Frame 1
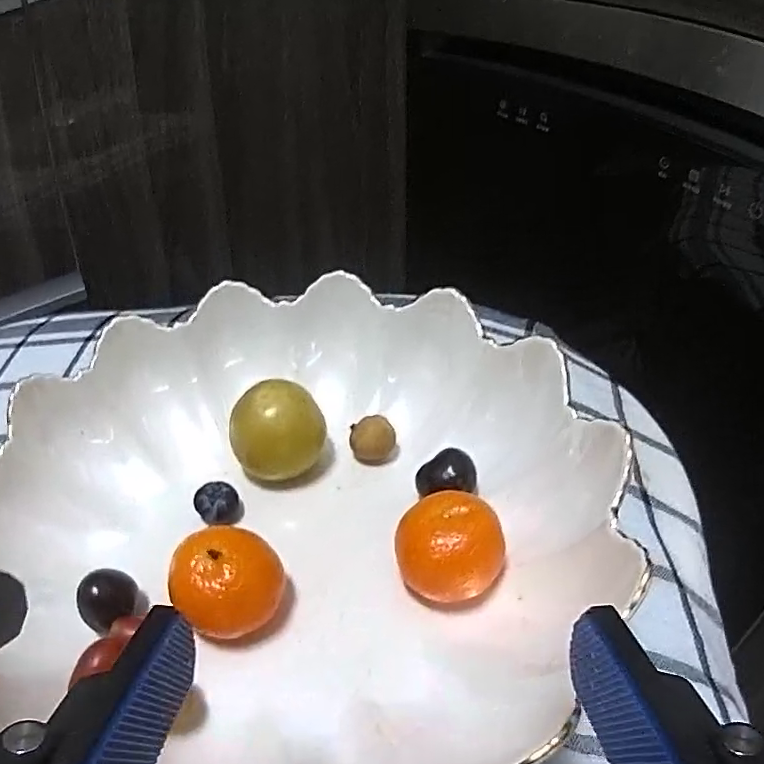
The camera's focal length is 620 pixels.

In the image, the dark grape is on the left.
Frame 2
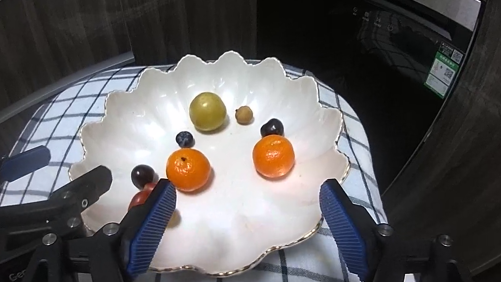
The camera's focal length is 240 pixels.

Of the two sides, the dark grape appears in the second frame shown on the left.
